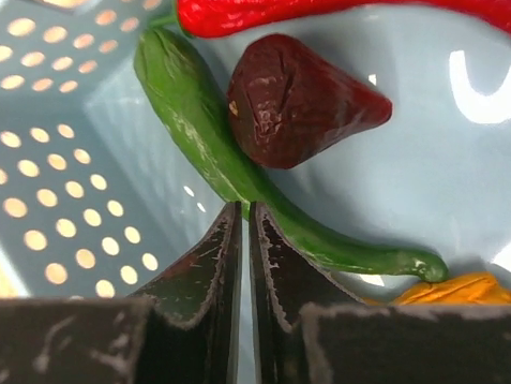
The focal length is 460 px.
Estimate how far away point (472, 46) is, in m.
0.18
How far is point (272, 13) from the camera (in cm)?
17.9
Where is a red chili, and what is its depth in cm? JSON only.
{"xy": [300, 105], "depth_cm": 16.5}
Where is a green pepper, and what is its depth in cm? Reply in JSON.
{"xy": [183, 94], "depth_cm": 19.0}
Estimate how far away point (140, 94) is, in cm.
22.8
